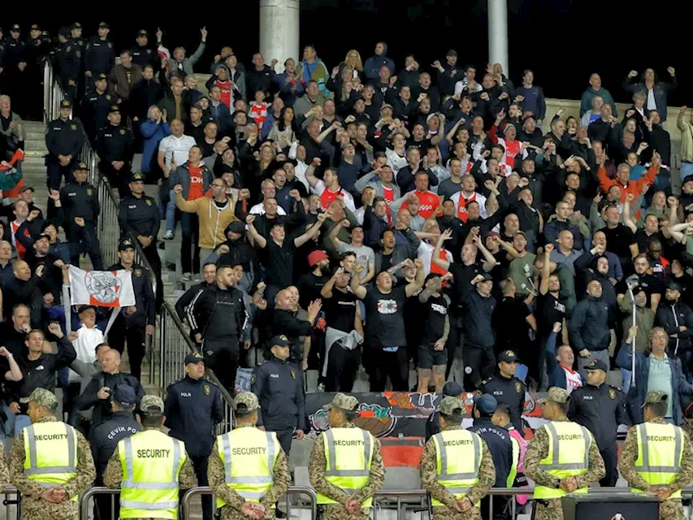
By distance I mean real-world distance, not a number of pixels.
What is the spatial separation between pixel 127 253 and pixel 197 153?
252 cm

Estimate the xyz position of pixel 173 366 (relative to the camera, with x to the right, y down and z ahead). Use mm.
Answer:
(-1927, 1181, 17745)

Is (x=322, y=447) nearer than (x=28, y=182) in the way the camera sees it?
Yes

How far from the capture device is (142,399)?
41.2 ft

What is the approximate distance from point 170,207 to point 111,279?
2787 mm

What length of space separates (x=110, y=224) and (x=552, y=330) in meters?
5.85

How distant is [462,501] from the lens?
42.4 feet

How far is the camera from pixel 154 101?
868 inches

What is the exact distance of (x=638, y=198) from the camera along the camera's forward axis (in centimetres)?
2242

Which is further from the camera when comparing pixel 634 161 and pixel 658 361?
pixel 634 161

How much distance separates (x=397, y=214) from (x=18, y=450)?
8.51m

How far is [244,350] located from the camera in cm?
1791

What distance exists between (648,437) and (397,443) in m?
4.16

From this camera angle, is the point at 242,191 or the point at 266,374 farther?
the point at 242,191

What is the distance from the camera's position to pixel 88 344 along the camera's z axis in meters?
16.7

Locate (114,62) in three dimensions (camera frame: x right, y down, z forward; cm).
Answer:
(-337, -287, 2316)

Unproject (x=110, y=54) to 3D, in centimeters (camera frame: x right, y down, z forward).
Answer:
(-344, -299, 2318)

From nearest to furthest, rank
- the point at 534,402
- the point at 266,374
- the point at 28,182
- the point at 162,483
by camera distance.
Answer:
1. the point at 162,483
2. the point at 266,374
3. the point at 534,402
4. the point at 28,182

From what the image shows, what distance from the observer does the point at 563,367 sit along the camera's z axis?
59.5ft

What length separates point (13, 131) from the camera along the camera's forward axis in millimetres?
20951

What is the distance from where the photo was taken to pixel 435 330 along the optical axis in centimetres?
1831

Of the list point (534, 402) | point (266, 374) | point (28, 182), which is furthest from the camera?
point (28, 182)

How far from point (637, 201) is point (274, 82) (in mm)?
5579
